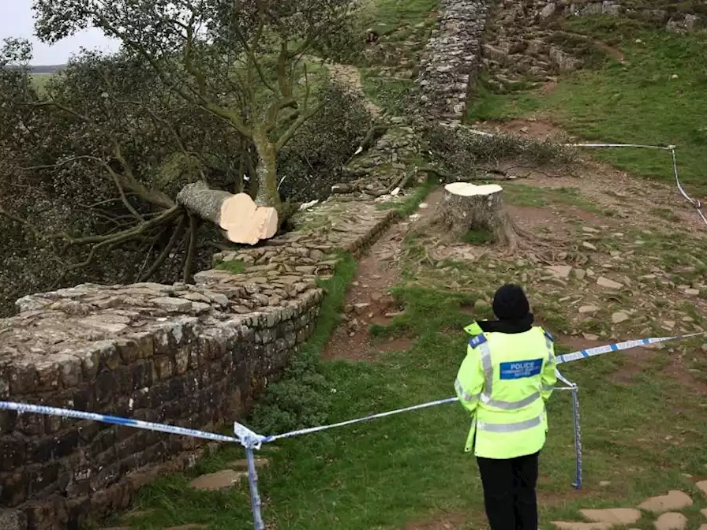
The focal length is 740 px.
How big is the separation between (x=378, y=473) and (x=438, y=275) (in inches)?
174

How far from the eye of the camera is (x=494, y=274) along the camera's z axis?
34.3 ft

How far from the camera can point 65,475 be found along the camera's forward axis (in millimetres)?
5366

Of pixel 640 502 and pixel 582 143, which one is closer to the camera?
pixel 640 502

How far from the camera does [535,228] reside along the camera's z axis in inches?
480

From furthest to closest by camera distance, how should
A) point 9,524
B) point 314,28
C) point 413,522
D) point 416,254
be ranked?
point 314,28 → point 416,254 → point 413,522 → point 9,524

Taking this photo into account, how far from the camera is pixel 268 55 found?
96.9 ft

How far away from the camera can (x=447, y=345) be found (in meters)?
9.10

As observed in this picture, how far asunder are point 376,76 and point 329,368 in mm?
17767

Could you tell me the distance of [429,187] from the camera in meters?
15.1

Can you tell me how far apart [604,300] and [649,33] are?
55.4 feet

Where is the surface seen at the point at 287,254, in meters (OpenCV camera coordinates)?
(-0.96, -0.15, 10.68)

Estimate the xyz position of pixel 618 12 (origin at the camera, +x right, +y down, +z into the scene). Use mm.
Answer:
(8740, -8383, 25226)

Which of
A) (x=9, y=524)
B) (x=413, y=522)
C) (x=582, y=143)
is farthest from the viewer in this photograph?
(x=582, y=143)

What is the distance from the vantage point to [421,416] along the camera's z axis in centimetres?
757

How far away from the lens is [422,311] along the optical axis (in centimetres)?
970

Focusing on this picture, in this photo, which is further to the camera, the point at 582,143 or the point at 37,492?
the point at 582,143

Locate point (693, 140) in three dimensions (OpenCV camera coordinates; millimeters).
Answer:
(7888, -2890, 17829)

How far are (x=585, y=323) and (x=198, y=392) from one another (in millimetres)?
5100

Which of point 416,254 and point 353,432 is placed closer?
point 353,432

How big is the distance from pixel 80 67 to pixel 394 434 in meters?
11.6

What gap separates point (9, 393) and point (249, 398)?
3119mm

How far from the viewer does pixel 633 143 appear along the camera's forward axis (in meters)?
17.9
